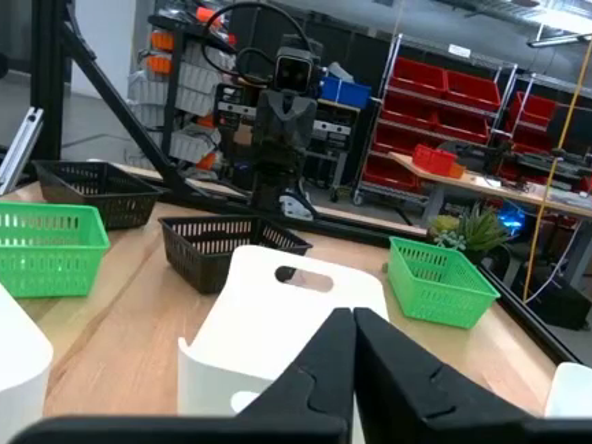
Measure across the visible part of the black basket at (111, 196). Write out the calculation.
Real size ≈ 16.8 cm
Opposite edges: (35, 163), (149, 215)
Apparent size = √((149 − 35)² + (215 − 163)²) = 125 px
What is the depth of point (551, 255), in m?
3.448
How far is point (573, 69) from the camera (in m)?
4.235
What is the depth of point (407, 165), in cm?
257.2
